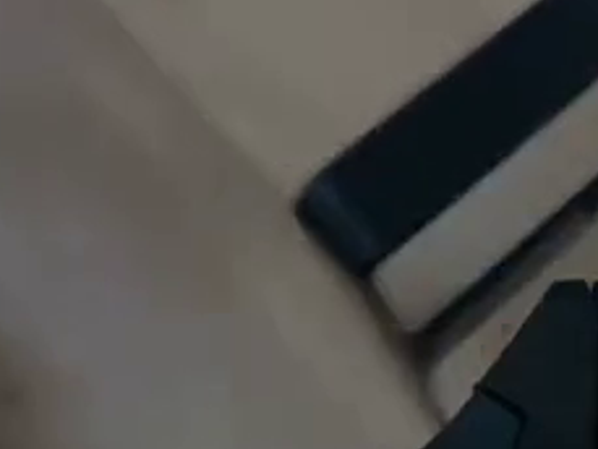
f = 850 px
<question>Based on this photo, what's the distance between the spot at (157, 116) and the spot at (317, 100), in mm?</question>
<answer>approximately 58 mm</answer>
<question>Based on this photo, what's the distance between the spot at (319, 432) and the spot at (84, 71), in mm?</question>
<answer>approximately 169 mm</answer>
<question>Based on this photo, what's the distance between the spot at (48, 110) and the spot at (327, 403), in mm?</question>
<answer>approximately 157 mm</answer>
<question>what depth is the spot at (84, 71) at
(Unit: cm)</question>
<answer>approximately 34.4 cm</answer>
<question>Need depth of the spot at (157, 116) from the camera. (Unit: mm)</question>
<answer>approximately 327 mm</answer>
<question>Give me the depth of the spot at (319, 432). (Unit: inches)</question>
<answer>approximately 10.2 in</answer>
